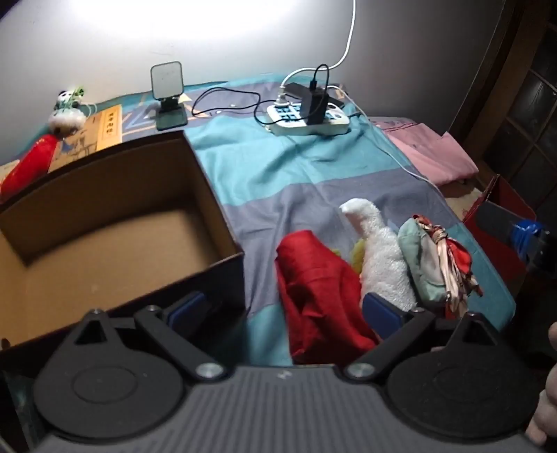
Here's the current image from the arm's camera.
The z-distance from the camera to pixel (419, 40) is 0.693 metres.
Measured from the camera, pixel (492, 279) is 0.384 metres away.
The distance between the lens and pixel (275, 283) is 0.307 metres.
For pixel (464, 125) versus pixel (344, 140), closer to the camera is pixel (344, 140).
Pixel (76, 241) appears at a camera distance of 0.282 metres.
